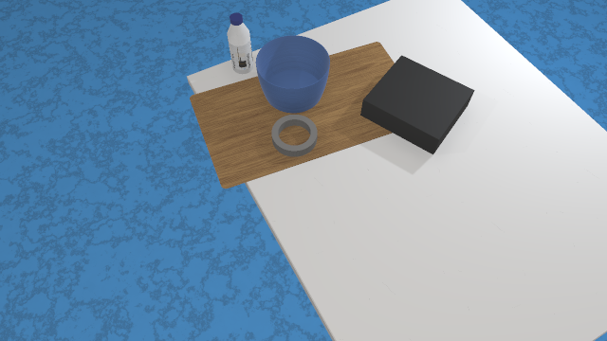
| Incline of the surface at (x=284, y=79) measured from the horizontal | 0 degrees |
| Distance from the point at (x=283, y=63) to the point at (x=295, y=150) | 27.3 cm |
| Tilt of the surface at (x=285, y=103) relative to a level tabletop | 80 degrees |
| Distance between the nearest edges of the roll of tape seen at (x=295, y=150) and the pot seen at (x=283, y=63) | 1.7 cm |
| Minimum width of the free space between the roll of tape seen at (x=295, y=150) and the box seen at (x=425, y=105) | 12.1 cm |
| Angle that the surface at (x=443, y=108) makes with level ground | 0 degrees |
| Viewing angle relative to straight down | 32 degrees |
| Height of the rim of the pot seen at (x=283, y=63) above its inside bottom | 10.1 cm |
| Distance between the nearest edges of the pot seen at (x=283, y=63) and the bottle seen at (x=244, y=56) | 4.4 cm |
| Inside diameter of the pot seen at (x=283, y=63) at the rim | 17.1 cm |
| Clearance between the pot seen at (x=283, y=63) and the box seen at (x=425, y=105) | 9.7 cm |
